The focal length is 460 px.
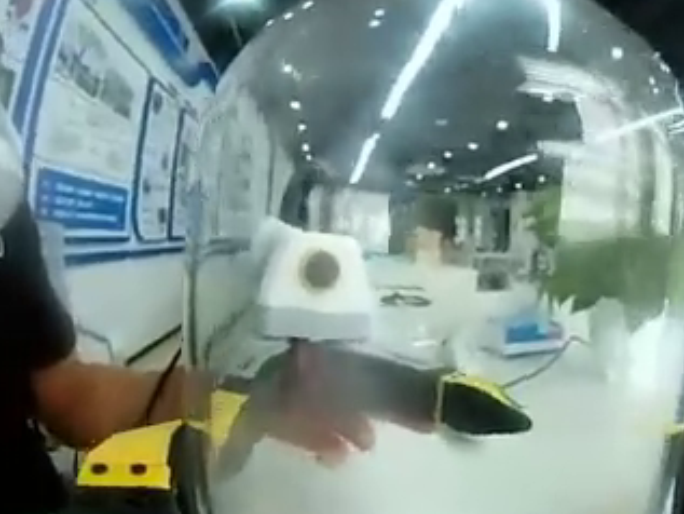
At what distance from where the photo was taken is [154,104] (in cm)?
290.0

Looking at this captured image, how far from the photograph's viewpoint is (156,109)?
9.683ft

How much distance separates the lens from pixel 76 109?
1.858 meters

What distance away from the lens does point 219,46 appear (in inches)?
158.19

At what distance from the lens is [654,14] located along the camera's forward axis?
7.771ft

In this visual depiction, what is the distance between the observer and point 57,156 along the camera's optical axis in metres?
1.749

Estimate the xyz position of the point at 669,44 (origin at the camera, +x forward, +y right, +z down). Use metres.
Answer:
(2.624, 2.510, -1.671)

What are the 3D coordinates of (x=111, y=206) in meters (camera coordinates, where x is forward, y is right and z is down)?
(2.396, -1.348, -0.254)

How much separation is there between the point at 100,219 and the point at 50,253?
1.064m

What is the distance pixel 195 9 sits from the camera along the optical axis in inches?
127.03

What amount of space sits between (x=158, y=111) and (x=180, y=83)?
0.478 metres

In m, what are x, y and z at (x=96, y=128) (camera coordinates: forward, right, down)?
(2.100, -1.329, -0.620)

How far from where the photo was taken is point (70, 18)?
159.7 centimetres

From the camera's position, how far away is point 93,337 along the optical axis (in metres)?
2.123
